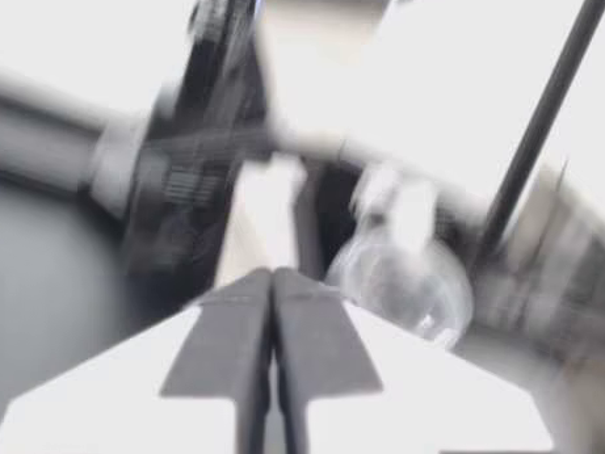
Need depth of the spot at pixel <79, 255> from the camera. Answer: 629 mm
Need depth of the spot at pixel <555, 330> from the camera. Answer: 783 mm
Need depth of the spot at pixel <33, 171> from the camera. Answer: 734 mm
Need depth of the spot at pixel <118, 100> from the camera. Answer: 912 mm
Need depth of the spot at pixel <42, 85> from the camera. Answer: 902 mm
